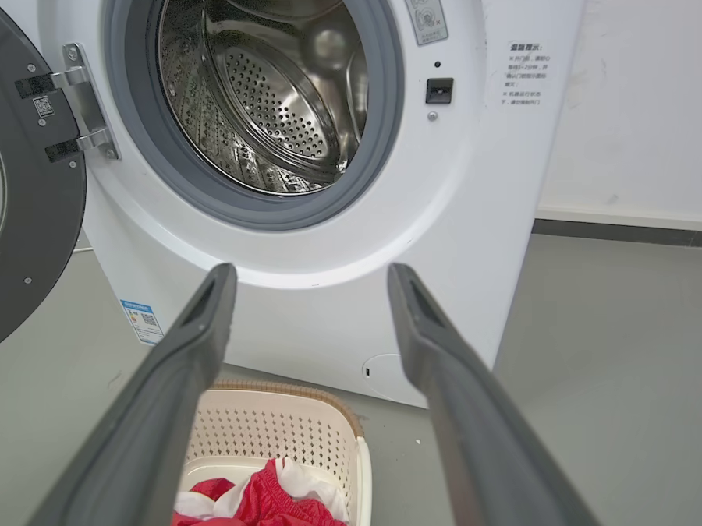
dist the door seen at (43, 180) to the surface at (1, 510): 48.8cm
depth order the surface at (505, 303) vs the surface at (253, 54) - farther: the surface at (253, 54)
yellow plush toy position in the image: not in frame
